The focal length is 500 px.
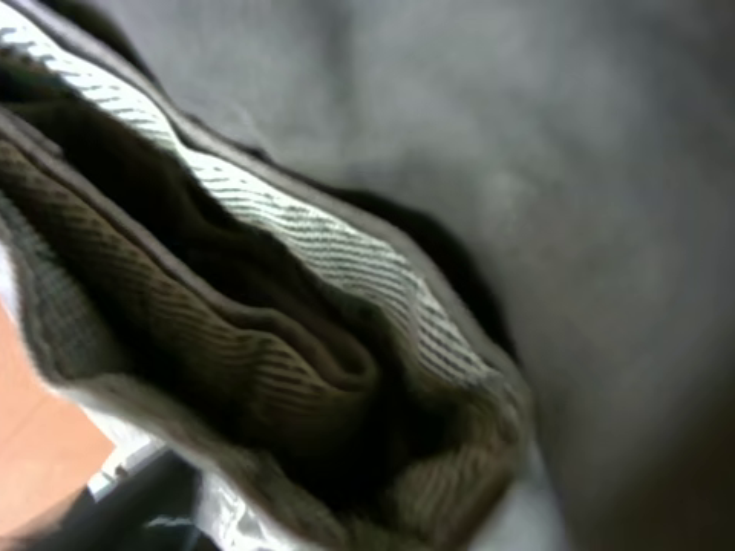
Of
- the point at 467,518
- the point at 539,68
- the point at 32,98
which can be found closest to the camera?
the point at 539,68

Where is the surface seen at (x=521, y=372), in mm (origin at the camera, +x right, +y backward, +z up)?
(24, -76, -15)

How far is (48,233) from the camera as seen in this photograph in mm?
84

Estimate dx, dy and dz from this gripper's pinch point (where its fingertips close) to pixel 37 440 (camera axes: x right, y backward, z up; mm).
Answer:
(-546, -719, -239)

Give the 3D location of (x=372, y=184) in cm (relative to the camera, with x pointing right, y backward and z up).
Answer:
(0.1, -7.2, 1.3)

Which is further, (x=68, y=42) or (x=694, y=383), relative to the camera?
(x=68, y=42)

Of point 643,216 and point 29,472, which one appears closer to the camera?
point 643,216

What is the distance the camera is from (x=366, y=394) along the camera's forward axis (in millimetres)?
80

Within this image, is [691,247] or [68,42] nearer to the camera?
[691,247]

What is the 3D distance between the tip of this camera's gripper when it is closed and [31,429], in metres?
0.927

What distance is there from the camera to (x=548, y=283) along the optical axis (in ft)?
0.215

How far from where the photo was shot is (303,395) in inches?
3.10

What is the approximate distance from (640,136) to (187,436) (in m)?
0.067

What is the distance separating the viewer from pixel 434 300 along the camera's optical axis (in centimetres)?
7.1

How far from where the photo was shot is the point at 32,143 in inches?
3.21

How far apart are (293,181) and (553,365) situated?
0.048m

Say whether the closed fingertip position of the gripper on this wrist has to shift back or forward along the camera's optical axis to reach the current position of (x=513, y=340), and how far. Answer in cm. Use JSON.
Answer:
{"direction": "back", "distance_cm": 2.0}

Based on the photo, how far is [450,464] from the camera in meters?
0.074

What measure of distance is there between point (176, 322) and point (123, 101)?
39mm

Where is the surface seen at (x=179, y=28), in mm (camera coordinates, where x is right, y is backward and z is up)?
(-28, -73, 37)

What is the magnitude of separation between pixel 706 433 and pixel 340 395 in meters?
0.052

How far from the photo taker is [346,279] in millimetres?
79

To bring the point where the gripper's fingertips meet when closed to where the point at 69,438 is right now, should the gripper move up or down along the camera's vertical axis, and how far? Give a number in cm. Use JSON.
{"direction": "down", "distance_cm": 24.6}

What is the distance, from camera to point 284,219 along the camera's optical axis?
0.079 m

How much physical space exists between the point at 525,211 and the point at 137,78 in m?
0.066

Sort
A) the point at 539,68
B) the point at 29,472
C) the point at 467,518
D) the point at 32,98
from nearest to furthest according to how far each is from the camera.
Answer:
the point at 539,68 → the point at 467,518 → the point at 32,98 → the point at 29,472
